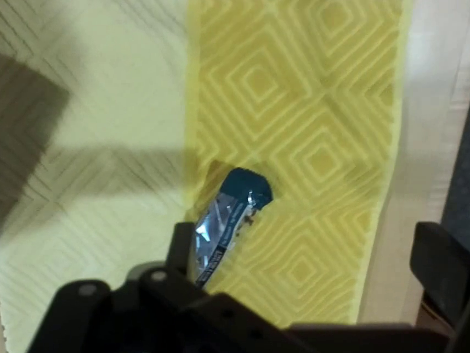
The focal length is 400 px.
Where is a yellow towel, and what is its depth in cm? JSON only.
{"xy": [295, 81], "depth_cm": 31.0}
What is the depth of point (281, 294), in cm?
38.2
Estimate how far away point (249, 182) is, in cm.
31.0
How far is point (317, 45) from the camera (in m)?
0.302
